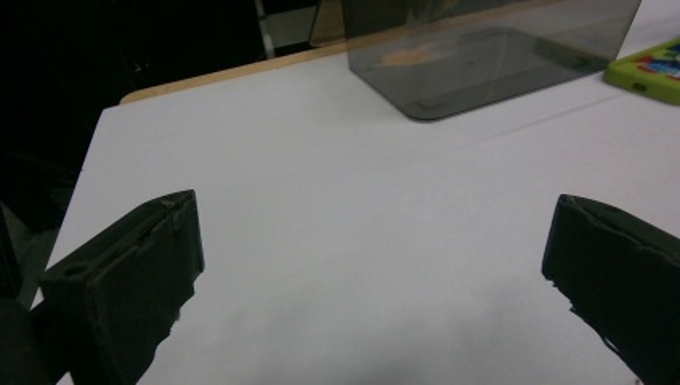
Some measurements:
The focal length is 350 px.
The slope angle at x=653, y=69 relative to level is 0°.
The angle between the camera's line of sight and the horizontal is 40°.
